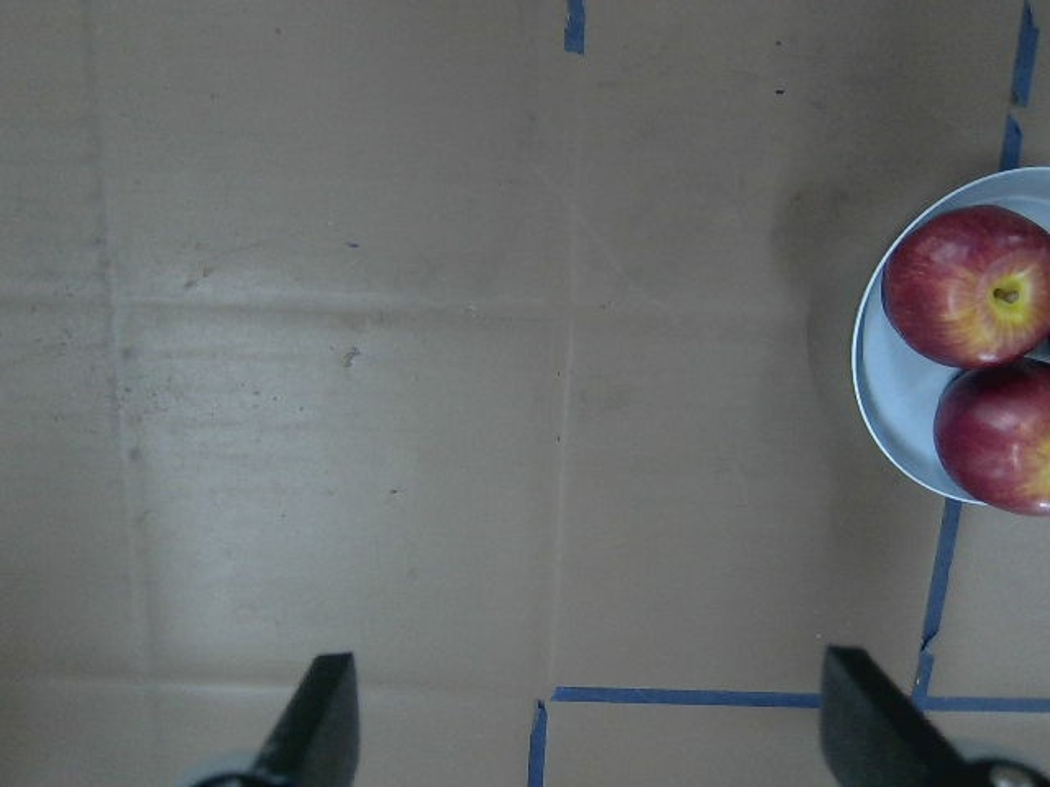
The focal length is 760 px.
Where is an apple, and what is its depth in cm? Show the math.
Pixel: (968, 277)
Opposite edges: (966, 207), (966, 368)
Size in the image = 368 - 207 = 161 px
Real size: about 7.7 cm
Distance = focal length * real size / size in the image = 760 * 7.7 / 161 = 36.3 cm
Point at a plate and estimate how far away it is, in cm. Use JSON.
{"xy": [898, 386], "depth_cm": 42.6}
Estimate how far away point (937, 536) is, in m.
0.45
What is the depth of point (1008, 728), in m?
0.48
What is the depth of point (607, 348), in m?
0.43
